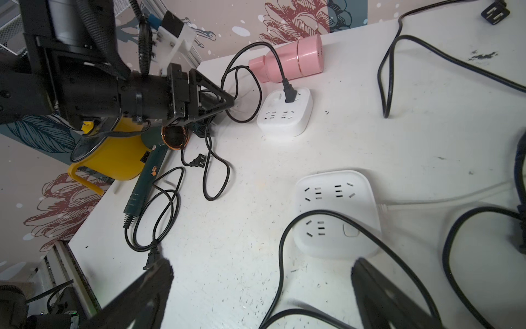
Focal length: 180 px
[request] which way from the black plug seen at (291,91) are the jaws in the image, right or left?
[A] right
[B] left
[reply] [B]
[request] If the gripper picked up the black plug seen at (291,91), would it bring it closer to the camera or farther from the camera to place it at the white power strip seen at (337,191)?
[A] closer
[B] farther
[reply] [A]
[request] Seen in this image, does the gripper lie right or left of the white power strip seen at (337,191)?
[A] right
[B] left
[reply] [B]
[request] Measured from the white power strip seen at (337,191), is the black plug seen at (291,91) up or down in the camera frame?
[A] up
[B] down
[reply] [A]
